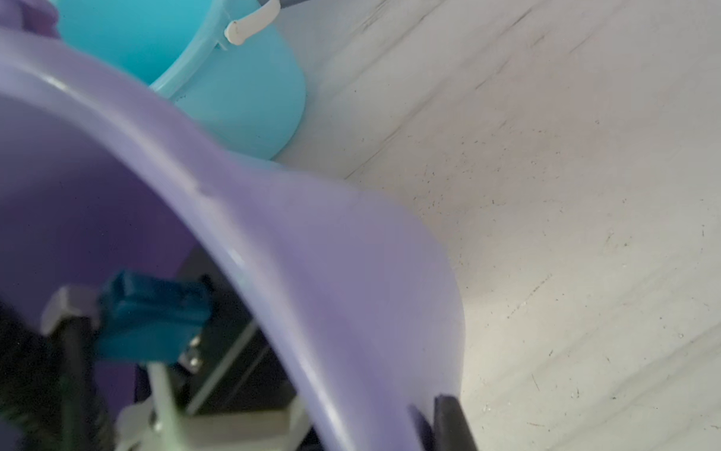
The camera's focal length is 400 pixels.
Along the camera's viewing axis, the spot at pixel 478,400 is 13.8 inches out.
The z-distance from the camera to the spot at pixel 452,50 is 17.3 inches.
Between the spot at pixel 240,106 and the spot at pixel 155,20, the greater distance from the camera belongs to the spot at pixel 155,20.
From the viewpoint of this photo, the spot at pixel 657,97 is 13.5 inches away.
